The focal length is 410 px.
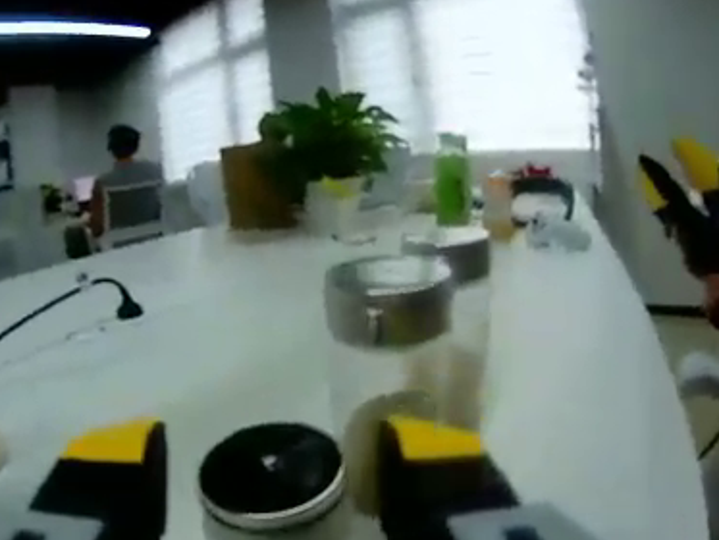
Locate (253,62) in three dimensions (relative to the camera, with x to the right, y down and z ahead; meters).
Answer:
(-0.850, -1.784, 3.054)

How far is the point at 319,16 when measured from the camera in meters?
2.622

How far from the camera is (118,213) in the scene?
2093mm

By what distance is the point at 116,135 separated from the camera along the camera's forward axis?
2136mm

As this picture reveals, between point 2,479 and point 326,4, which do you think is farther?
point 326,4

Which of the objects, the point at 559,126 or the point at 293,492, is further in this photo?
the point at 559,126

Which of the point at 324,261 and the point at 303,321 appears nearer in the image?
the point at 303,321

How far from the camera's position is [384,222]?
1058 millimetres

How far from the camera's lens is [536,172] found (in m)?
1.576

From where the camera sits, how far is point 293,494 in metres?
0.096

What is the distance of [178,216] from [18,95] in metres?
3.576

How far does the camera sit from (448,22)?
219.2cm

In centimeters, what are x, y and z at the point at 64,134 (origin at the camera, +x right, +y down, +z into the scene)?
(-369.3, -174.0, 391.7)

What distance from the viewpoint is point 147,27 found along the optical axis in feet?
10.409

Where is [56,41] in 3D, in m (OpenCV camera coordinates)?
(-3.465, -2.753, 3.208)

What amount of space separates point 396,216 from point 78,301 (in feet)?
2.795

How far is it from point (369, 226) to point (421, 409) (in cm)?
87.6

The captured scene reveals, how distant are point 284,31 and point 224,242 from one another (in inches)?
102.48

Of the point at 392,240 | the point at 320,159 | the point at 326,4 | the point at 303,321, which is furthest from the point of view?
the point at 326,4

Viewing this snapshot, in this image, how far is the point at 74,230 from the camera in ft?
7.847

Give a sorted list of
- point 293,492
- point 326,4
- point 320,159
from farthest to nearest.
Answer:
point 326,4 → point 320,159 → point 293,492

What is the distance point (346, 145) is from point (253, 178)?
0.279m

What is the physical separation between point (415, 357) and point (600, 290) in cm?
42.2
